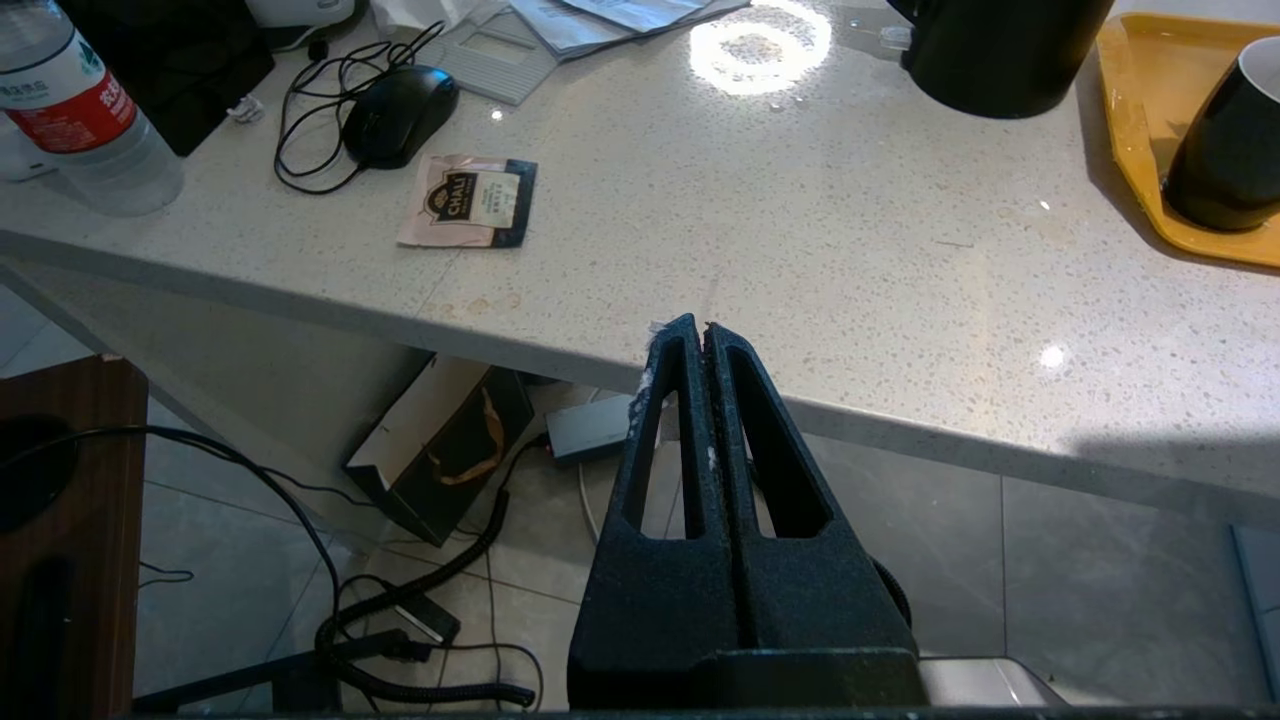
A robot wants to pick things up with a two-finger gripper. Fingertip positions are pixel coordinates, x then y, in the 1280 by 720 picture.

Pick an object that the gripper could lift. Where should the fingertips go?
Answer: [[337, 137], [439, 139]]

